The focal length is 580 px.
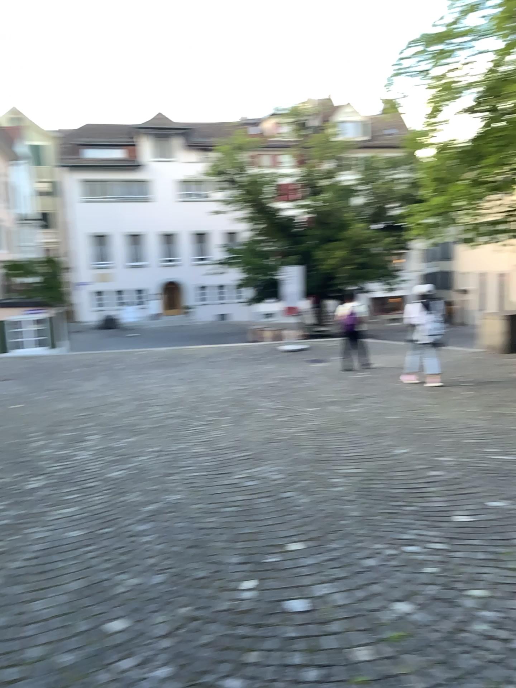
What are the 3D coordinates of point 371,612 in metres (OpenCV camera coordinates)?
(0.47, 1.15, 2.40)

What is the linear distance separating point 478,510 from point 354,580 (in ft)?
3.94

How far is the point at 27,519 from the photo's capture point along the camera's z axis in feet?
12.3

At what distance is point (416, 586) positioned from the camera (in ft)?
8.52

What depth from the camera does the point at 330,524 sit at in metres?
3.39

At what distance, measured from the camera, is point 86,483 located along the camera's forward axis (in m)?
4.47

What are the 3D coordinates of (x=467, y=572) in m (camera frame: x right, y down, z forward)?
(0.99, 1.11, 2.71)

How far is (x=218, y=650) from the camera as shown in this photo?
220cm

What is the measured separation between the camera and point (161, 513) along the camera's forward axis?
3.72 meters

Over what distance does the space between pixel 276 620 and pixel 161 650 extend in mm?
479

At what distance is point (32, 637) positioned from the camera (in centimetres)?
236

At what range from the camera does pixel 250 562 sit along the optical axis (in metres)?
2.94

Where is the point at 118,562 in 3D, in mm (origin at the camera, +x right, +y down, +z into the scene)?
(-728, 1183, 3023)

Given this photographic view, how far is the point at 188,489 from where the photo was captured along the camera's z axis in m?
4.20

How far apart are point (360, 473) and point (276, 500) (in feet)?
2.73
